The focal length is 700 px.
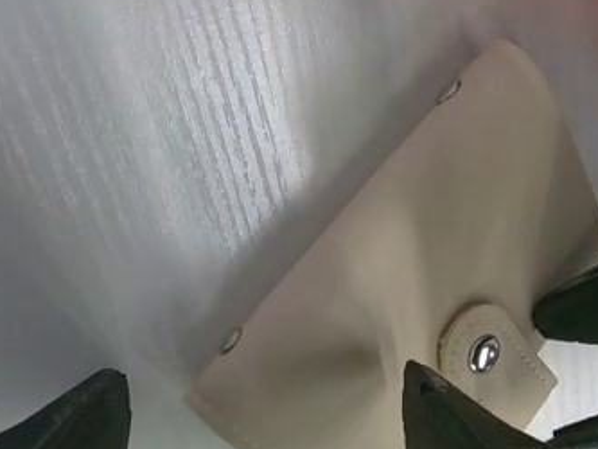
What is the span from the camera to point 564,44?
18.4 cm

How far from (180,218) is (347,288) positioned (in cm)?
3.8

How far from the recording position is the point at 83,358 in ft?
0.47

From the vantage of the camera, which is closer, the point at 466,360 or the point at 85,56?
the point at 85,56

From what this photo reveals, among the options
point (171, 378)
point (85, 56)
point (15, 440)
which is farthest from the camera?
point (171, 378)

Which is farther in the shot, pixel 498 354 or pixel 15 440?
pixel 498 354

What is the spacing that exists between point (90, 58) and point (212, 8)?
0.086 feet

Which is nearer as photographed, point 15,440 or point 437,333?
point 15,440

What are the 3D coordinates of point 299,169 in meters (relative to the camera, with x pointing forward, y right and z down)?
(0.157, 0.000, -0.012)

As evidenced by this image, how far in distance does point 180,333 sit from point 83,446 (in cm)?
4.7

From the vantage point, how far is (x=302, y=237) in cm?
16.0

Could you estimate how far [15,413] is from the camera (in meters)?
0.14

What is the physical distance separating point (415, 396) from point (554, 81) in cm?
9.6

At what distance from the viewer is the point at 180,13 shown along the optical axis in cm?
13.9

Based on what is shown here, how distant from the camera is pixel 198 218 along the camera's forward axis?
0.486 ft

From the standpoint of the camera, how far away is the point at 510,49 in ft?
0.54

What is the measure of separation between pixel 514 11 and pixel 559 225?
0.171 ft

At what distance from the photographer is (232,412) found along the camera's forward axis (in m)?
0.14

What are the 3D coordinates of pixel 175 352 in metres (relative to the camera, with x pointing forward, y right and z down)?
(0.151, -0.027, 0.028)

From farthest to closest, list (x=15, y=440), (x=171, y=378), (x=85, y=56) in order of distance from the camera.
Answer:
(x=171, y=378) > (x=85, y=56) > (x=15, y=440)

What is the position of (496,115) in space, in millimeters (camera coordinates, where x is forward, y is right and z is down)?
(161, 43, -24)

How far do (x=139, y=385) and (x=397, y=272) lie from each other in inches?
2.42

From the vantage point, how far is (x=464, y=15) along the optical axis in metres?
0.17
